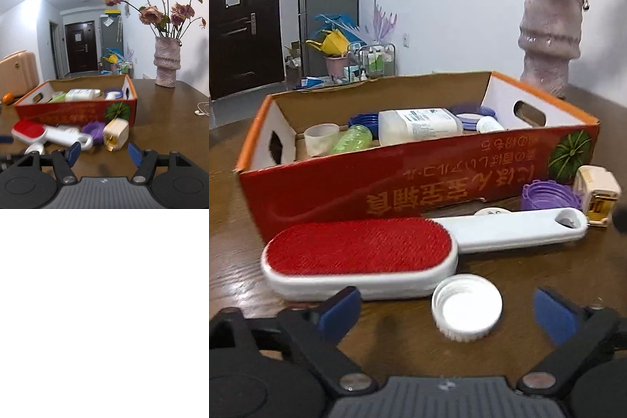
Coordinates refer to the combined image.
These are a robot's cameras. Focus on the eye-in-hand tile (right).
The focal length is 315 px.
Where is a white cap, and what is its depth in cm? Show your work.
Location: (467, 307)
Opposite edges: (431, 308), (502, 308)
Apparent size = 502 - 431 = 71 px
Real size ≈ 4.1 cm
Depth = focal length × real size / apparent size = 315 × 4.1 / 71 = 18.2 cm
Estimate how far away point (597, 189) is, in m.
0.243
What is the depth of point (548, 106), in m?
0.354
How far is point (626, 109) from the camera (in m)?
0.634
